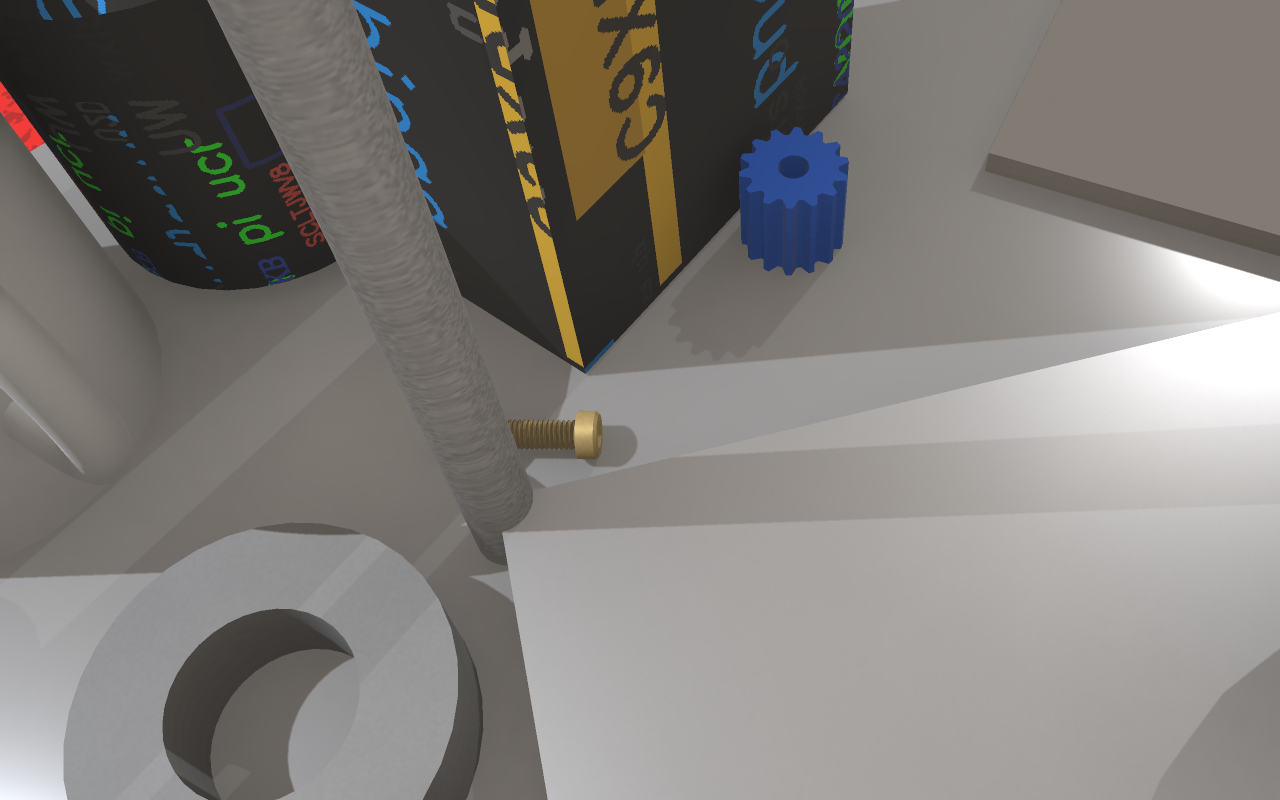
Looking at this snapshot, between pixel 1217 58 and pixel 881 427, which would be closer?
pixel 881 427

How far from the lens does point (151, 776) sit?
182 millimetres

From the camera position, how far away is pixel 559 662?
0.628 feet

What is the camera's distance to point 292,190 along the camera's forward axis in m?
0.233

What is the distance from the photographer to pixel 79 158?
223 millimetres

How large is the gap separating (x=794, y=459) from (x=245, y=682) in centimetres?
10.6

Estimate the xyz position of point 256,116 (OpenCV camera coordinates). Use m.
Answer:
(-0.071, -0.052, 0.216)

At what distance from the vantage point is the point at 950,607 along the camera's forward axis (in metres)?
0.190

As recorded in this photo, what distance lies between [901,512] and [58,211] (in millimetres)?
163

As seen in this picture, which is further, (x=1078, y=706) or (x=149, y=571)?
(x=149, y=571)

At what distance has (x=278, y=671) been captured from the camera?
8.27 inches

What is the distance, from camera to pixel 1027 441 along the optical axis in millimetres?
205

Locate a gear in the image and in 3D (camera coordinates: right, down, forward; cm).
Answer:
(793,200), at (3.0, -3.9, 23.0)

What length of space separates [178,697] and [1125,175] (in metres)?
0.208

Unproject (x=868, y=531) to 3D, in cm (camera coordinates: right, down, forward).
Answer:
(3.9, 2.2, 19.9)

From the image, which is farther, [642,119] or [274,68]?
[642,119]

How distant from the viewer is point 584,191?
0.202 meters

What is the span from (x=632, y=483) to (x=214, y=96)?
101 millimetres
